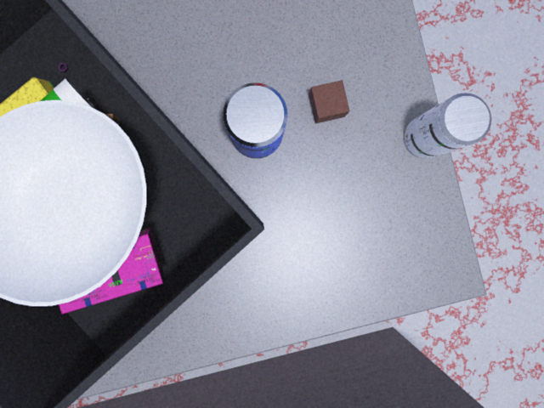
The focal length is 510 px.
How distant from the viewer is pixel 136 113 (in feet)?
2.077

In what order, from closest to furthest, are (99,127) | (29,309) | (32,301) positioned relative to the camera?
(32,301), (99,127), (29,309)

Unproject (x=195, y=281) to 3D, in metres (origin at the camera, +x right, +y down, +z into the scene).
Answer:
(-0.063, 0.063, 0.416)

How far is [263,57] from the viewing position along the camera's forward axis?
2.101 feet

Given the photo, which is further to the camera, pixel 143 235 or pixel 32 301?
pixel 143 235

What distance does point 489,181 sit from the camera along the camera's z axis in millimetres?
1348

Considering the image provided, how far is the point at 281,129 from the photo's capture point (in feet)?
1.703

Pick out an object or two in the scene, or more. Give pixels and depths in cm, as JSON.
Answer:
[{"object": "bowl", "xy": [65, 201], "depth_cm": 47.5}, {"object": "can", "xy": [449, 126], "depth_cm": 50.8}, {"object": "cube", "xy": [328, 101], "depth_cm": 60.3}]

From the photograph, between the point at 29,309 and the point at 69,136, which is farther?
the point at 29,309

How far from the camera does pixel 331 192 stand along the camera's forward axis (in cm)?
64.0

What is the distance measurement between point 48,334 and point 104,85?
301 mm

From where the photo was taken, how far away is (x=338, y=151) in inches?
25.22

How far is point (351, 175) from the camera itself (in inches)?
25.21

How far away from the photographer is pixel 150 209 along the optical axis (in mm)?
632

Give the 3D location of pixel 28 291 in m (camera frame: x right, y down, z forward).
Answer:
(-0.207, 0.075, 0.434)

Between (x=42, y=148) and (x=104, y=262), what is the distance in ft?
0.410

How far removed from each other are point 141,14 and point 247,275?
35.3cm

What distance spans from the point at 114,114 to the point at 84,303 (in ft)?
0.804
